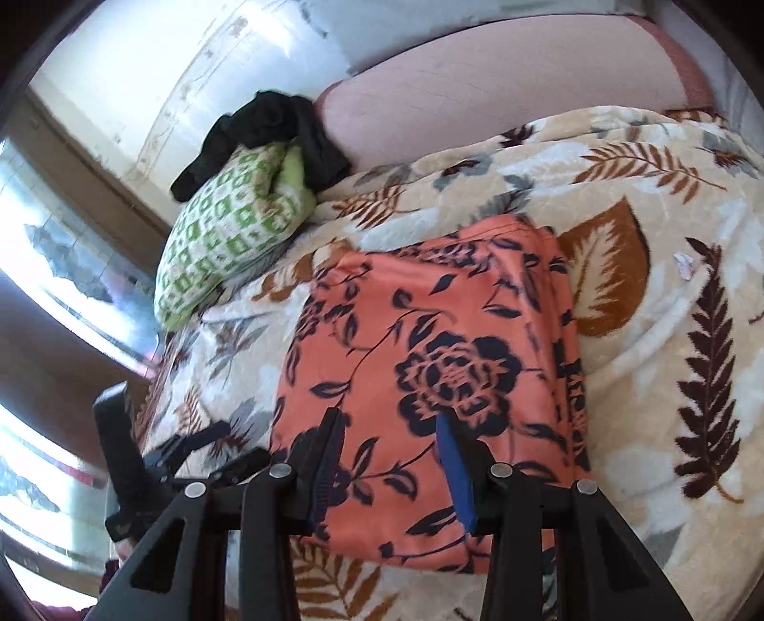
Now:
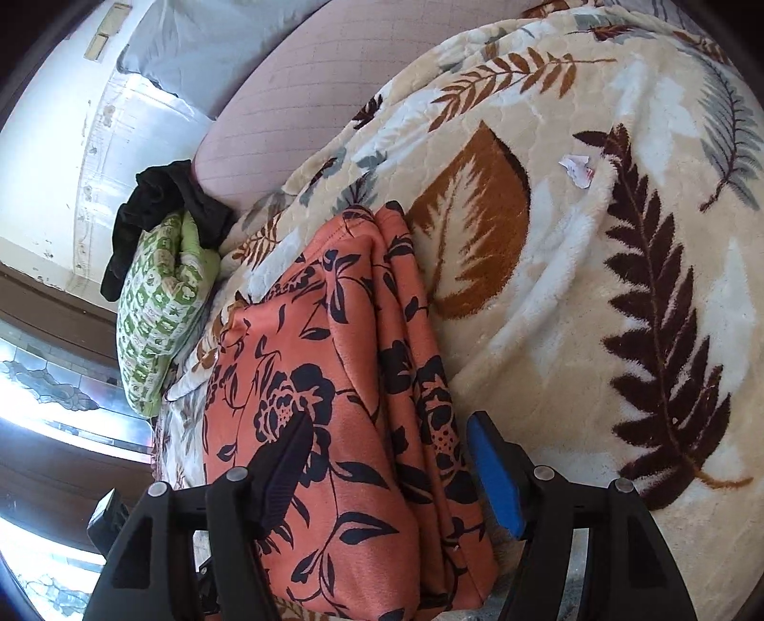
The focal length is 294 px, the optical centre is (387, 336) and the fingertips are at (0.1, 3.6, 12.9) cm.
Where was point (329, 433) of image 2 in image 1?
[510, 400]
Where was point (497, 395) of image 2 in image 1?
[609, 398]
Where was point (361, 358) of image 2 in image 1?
[546, 343]
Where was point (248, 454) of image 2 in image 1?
[373, 399]
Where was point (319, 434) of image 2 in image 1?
[499, 398]
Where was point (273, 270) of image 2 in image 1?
[398, 235]
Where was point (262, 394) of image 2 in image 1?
[415, 346]
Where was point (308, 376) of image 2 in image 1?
[494, 348]
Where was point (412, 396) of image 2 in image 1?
[565, 383]
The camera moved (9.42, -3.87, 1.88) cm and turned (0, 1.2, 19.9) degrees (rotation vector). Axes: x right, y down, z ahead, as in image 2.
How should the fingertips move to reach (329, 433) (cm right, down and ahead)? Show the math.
Same point in image 1: (510, 400)
Lens distortion: small
Corrected for the turn = (510, 400) rotated by (0, -1.2, -19.9) degrees = (517, 355)
Shift in x = 517 - 329 = 188 px
Pixels from centre = 517 - 387 = 130 px
Depth = (focal length * move right - pixels from centre * move ahead) / shift = (294 * 9.42 - 130 * 1.88) / 188 = (2769.48 - 244.4) / 188 = 2525.08 / 188 = 13.4 cm
Right of the camera: about -2.8 cm
Down from the camera: about 4.7 cm
From the fingertips = (right, down, depth) - fingertips = (-2.8, 4.7, 13.4) - (0.1, 3.6, 12.9) = (-2.9, 1.1, 0.5) cm
Between the fingers? maybe
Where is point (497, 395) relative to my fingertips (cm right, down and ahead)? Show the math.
Same point in image 1: (609, 398)
Lens distortion: too large to triangulate
Estimated depth: about 13.3 cm
Right of the camera: about 5.3 cm
Down from the camera: about 2.8 cm
From the fingertips = (right, down, depth) - fingertips = (5.3, 2.8, 13.3) - (0.1, 3.6, 12.9) = (5.2, -0.8, 0.4) cm
Between the fingers? no
